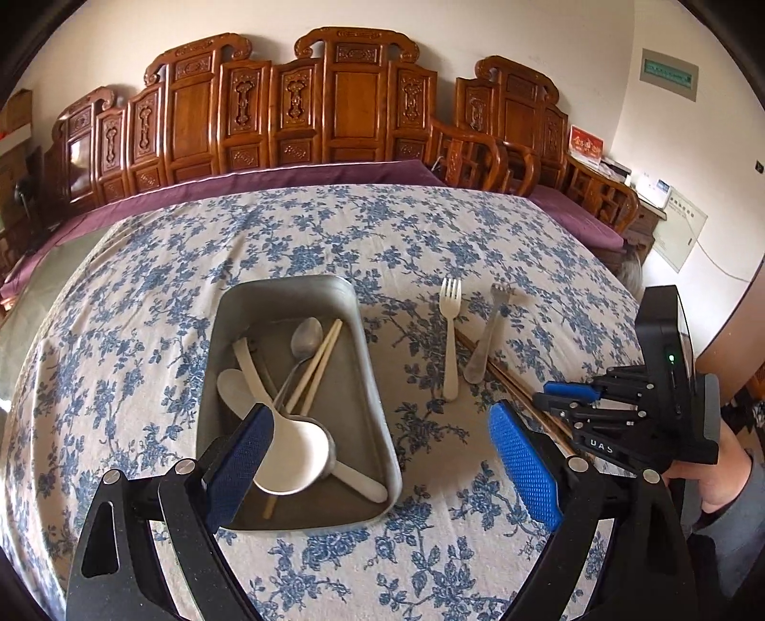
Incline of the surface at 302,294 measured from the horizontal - 82 deg
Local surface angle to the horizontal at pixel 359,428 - 1 deg
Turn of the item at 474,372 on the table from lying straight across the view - 62 deg
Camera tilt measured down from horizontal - 43 deg
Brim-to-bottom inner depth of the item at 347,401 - 50 millimetres
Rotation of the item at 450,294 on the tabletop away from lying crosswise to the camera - 79 deg
